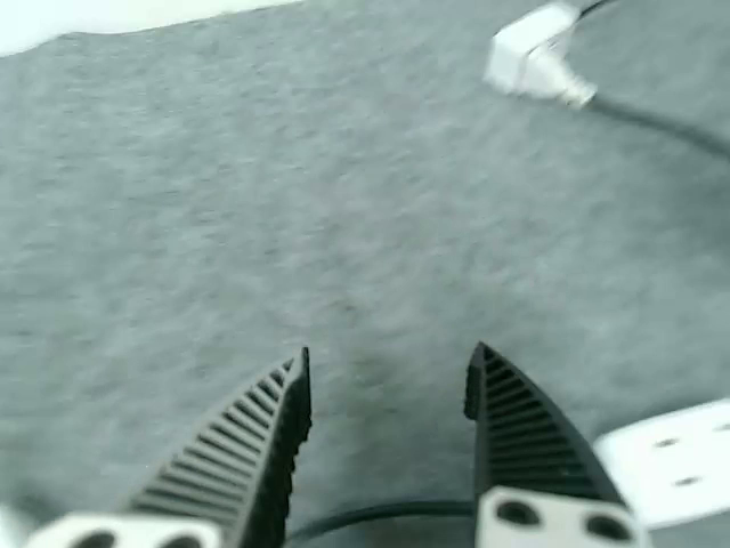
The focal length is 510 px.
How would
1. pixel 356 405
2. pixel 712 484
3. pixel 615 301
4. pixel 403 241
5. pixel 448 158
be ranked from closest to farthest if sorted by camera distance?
1. pixel 712 484
2. pixel 356 405
3. pixel 615 301
4. pixel 403 241
5. pixel 448 158

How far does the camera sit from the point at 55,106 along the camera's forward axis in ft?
1.01

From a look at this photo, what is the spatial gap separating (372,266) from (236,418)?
5.38 inches

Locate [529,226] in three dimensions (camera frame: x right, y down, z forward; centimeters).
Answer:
(7.7, -2.3, 23.6)

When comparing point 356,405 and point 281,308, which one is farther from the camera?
point 281,308

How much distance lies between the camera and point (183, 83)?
31.4 cm

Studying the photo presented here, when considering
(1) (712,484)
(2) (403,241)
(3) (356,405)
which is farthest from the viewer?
(2) (403,241)

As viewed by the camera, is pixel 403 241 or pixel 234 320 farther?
pixel 403 241

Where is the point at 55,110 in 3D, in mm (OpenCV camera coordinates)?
(-182, -98, 305)

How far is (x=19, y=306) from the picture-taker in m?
0.23

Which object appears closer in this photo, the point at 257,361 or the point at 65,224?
the point at 257,361

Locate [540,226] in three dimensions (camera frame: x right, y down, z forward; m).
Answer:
(0.081, -0.023, 0.236)

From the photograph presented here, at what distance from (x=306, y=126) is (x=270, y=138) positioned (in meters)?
0.02

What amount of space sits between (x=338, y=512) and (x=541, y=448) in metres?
0.10

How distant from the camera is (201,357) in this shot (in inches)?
8.10

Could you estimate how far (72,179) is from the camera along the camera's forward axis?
26.9cm

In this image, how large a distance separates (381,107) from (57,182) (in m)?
0.18

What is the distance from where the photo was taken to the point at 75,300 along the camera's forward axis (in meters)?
0.23

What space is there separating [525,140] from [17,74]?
319 millimetres

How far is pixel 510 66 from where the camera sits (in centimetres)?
27.7

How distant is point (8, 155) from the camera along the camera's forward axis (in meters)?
0.28

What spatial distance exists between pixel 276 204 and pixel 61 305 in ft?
0.34

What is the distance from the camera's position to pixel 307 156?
0.27 metres
